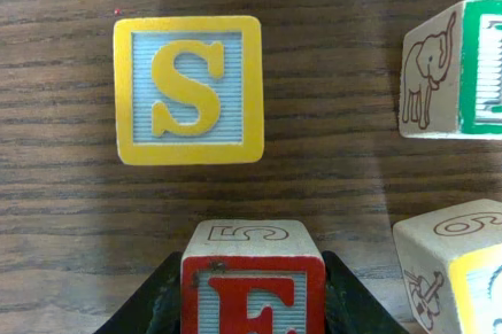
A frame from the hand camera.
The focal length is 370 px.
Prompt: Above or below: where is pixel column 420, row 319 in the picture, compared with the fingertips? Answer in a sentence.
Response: In the picture, pixel column 420, row 319 is below the fingertips.

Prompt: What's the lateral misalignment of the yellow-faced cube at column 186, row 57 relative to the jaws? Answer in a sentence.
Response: To line the gripper up with the yellow-faced cube at column 186, row 57, it needs to move 1.1 centimetres to the left.

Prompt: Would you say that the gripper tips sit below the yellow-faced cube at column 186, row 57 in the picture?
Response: Yes.

